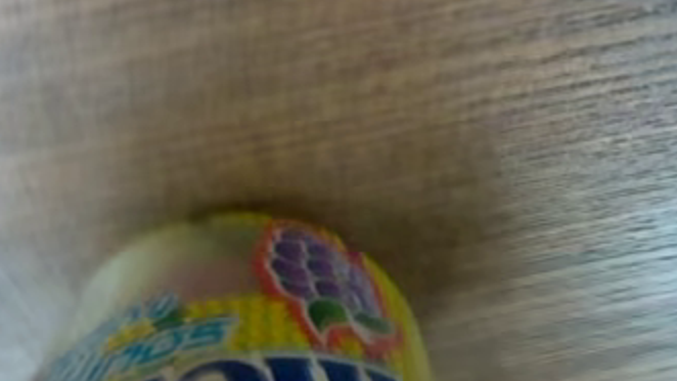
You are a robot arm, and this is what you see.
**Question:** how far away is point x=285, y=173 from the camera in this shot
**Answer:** Looks like 0.101 meters.

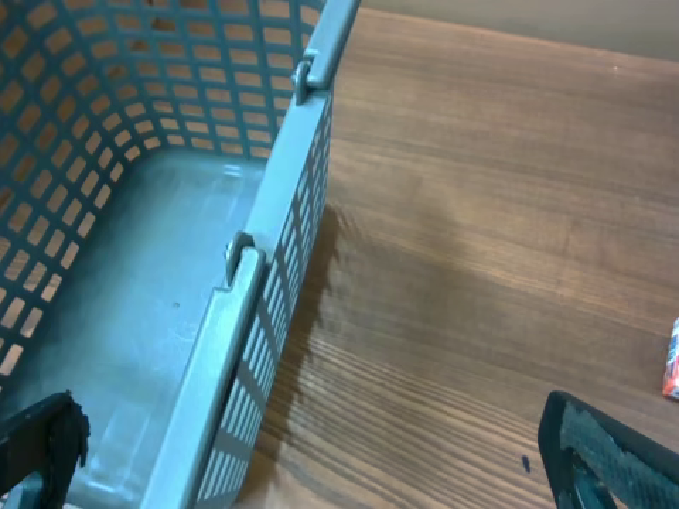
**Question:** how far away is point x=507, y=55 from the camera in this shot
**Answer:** Looks like 0.630 meters.

